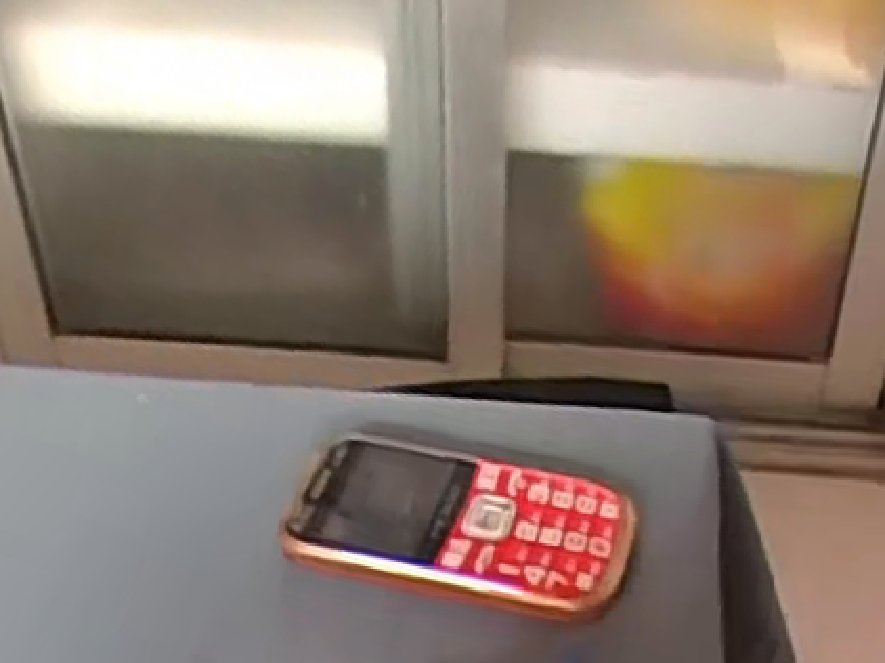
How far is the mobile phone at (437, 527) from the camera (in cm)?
51.3
